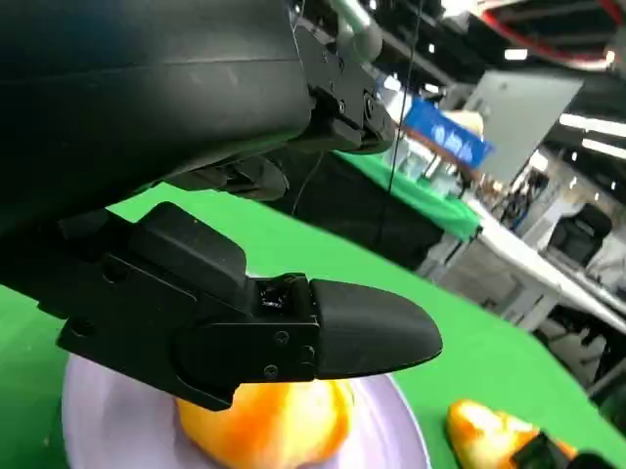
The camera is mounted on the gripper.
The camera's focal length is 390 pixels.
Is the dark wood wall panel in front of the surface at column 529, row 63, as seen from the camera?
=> Dark wood wall panel not found.
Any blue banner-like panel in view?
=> Yes.
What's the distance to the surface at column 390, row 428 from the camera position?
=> 24.1 cm.
